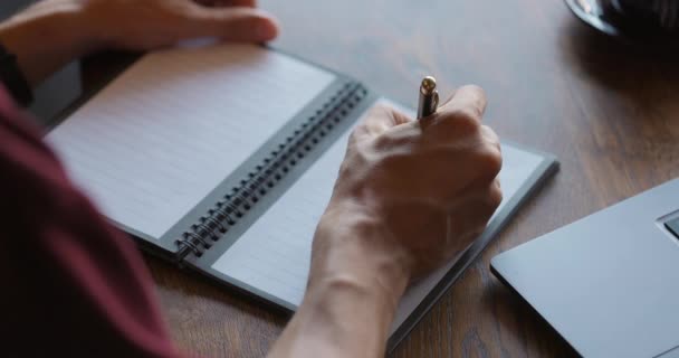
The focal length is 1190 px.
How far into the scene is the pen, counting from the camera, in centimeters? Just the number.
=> 65
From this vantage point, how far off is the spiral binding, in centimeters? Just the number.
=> 72
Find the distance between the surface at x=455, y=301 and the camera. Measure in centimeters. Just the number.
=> 65
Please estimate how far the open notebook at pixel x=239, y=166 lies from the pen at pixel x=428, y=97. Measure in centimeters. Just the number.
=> 14
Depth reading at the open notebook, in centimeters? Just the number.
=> 73
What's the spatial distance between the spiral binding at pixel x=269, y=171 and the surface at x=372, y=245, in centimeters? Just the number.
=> 11
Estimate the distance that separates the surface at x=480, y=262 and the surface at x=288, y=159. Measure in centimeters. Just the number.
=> 14
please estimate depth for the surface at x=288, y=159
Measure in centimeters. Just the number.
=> 73
